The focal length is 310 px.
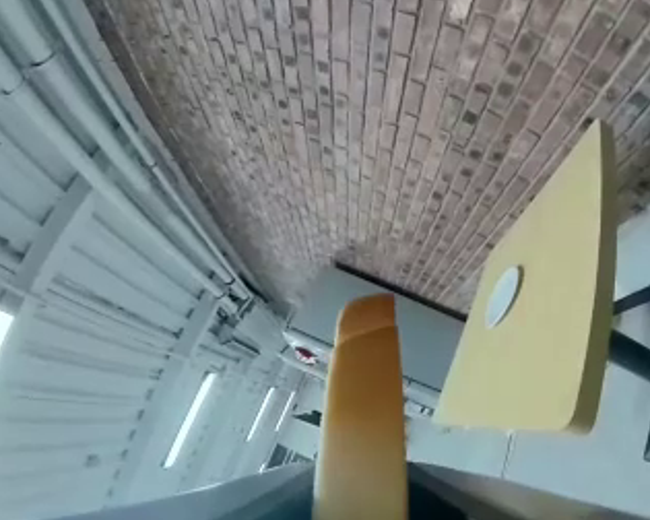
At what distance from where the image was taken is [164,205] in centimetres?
201.1

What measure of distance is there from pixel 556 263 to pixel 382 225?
113.8cm

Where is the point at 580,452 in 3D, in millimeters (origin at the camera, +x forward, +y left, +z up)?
(879, -1064, -771)

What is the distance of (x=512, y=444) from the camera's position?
1.425 m

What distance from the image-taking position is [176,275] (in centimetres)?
301.3

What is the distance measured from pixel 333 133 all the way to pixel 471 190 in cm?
56.2

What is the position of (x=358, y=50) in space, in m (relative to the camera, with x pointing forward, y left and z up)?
(0.854, -0.081, 0.615)

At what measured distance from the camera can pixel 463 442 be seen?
2.115 metres

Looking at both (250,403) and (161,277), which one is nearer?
(161,277)

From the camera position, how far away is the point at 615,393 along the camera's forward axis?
0.854m

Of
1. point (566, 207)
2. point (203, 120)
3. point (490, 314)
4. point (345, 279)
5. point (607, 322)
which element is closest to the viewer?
point (607, 322)

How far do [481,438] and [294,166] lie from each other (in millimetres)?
2178

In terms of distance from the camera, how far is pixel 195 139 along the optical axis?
166.9 centimetres

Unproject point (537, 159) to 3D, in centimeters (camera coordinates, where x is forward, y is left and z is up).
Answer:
(83.5, -63.8, 33.4)

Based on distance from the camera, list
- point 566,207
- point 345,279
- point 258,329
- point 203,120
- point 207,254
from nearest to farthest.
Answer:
point 566,207 < point 203,120 < point 345,279 < point 207,254 < point 258,329

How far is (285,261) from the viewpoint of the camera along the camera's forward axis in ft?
8.957

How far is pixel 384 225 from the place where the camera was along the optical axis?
1.576 m

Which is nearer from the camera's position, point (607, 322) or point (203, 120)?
point (607, 322)

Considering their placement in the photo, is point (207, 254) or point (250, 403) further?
point (250, 403)

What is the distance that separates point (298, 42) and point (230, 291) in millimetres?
2822

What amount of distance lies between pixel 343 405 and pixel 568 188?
68.9 centimetres

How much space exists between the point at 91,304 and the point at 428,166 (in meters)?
2.441

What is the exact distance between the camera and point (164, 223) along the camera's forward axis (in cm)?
218.3
